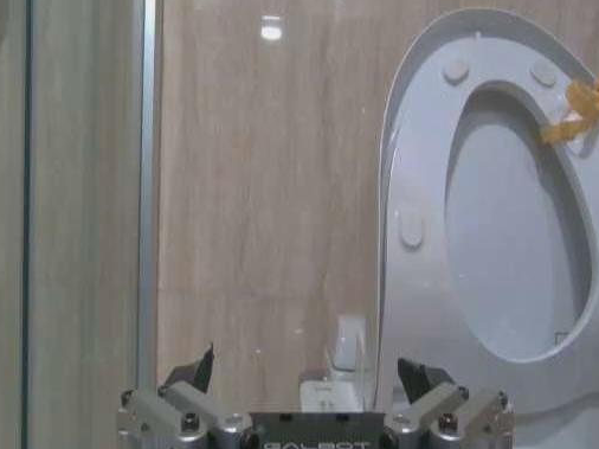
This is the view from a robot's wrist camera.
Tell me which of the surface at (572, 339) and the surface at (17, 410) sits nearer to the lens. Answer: the surface at (17, 410)
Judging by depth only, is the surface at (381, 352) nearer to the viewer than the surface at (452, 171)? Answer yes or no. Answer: yes
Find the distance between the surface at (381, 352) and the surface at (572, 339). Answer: 25.3cm
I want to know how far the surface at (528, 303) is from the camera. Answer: 56.5cm
